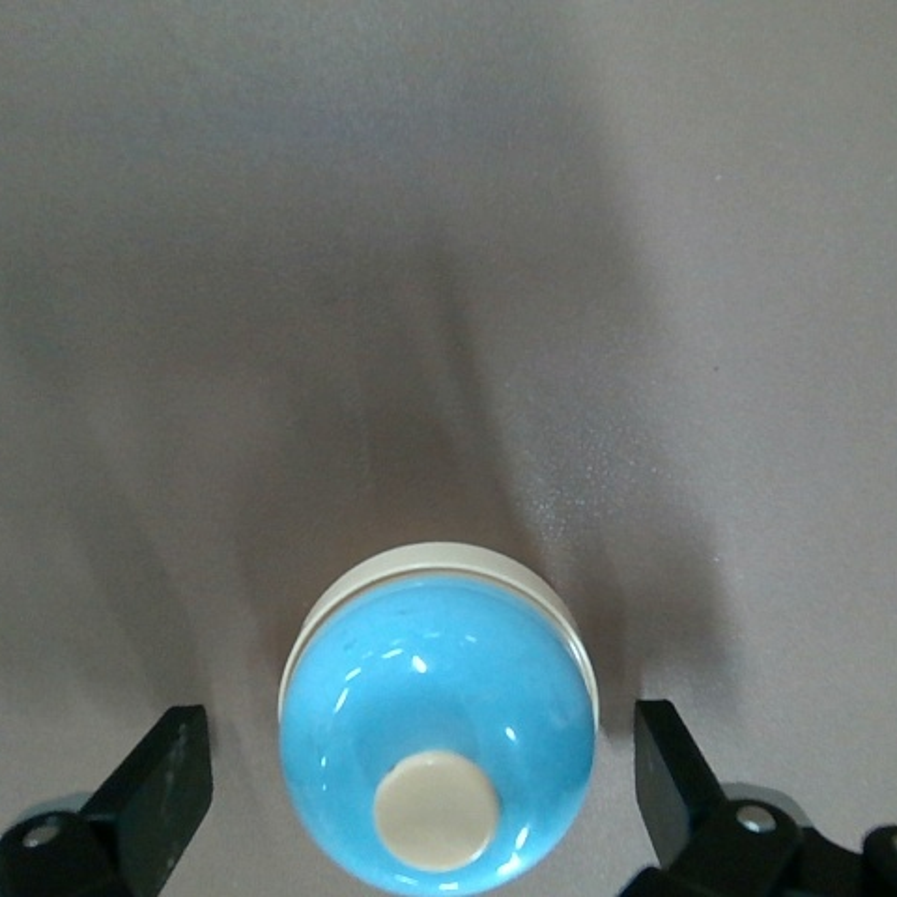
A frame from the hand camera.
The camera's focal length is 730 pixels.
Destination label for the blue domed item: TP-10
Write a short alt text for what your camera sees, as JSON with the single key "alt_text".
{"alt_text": "A shiny blue dome with a cream rim and a cream round top sits on a plain grey surface between two black gripper jaws."}
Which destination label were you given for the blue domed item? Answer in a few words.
TP-10
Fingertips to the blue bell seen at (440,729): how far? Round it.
About 2 inches straight-line.
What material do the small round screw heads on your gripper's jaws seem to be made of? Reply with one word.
Metal
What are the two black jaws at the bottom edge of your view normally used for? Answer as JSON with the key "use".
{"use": "gripping and holding objects"}
